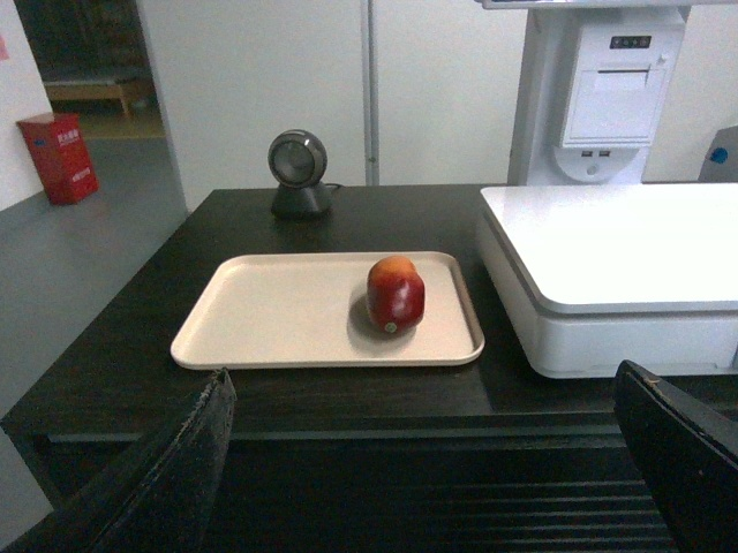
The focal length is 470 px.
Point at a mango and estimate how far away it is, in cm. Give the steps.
Pixel: (396, 293)
Opposite edges: (367, 294), (424, 294)
Span in the image = 424 - 367 = 57 px
Actual span ~ 5.6 cm
Distance = focal length * actual span / span in the image = 470 * 5.6 / 57 = 46.2 cm
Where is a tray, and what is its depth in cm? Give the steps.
Pixel: (265, 318)
Opposite edges: (190, 312), (471, 308)
Span in the image = sqrt((471 - 190)**2 + (312 - 308)**2) = 281 px
Actual span ~ 30.2 cm
Distance = focal length * actual span / span in the image = 470 * 30.2 / 281 = 50.5 cm
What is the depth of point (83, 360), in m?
0.451
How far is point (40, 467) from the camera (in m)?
0.410
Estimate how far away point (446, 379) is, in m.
0.415
